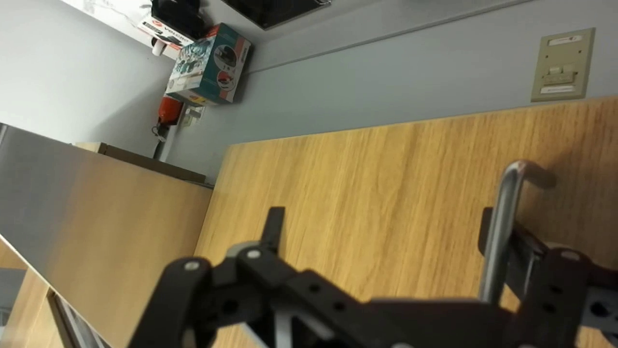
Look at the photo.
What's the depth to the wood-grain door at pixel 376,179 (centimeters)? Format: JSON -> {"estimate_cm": 30.8}
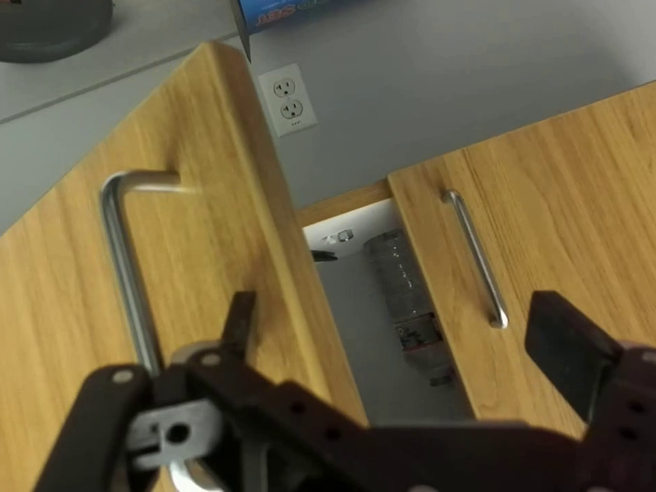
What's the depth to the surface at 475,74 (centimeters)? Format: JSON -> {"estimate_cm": 79.7}
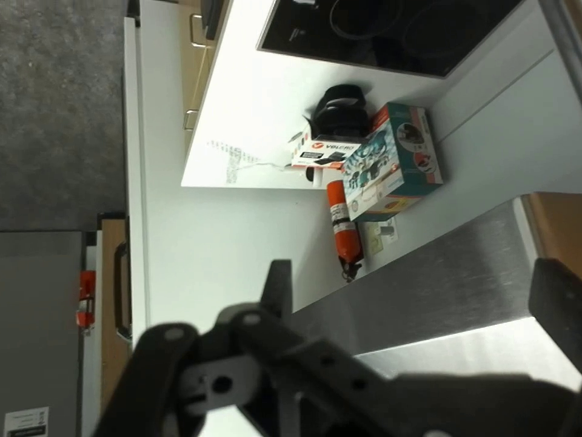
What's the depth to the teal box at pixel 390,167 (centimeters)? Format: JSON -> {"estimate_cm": 121.6}
